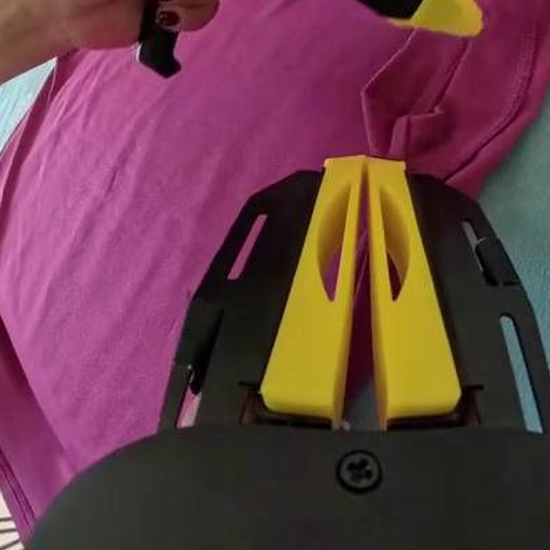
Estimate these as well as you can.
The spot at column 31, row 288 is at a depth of 36.5 centimeters.
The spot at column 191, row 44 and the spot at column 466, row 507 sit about 38.5 centimeters from each other.
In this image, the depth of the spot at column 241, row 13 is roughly 29.9 centimeters.
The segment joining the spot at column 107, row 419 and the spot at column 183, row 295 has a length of 11.6 centimeters.
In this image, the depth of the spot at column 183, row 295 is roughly 26.0 centimeters.
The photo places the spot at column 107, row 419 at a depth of 27.6 centimeters.
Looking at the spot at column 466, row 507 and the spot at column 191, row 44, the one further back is the spot at column 191, row 44.
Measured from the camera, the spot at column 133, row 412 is 26.3 centimeters away.
